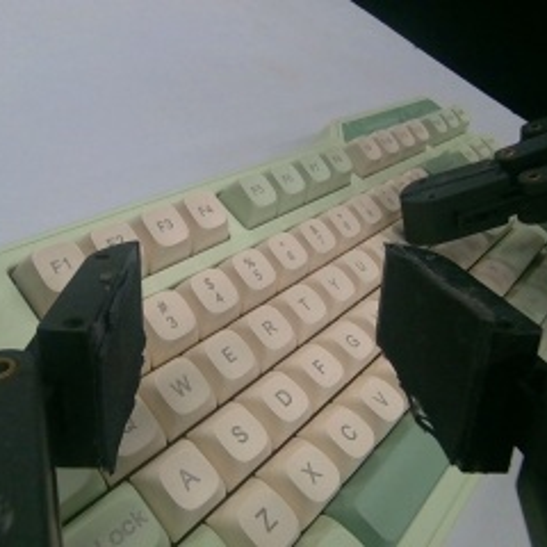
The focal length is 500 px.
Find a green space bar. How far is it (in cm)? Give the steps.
Position in the image: (377, 502)
Edge pixels: (365, 464), (418, 507)
Size in the image = √((418 − 365)² + (507 − 464)²) = 68 px
Real size ≈ 1.8 cm
Distance from the camera = focal length × real size / size in the image = 500 × 1.8 / 68 = 13.2 cm
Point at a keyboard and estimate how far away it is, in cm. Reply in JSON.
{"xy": [276, 454], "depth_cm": 13.1}
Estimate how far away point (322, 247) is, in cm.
18.6
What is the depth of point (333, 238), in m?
0.192
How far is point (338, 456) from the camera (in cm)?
13.4
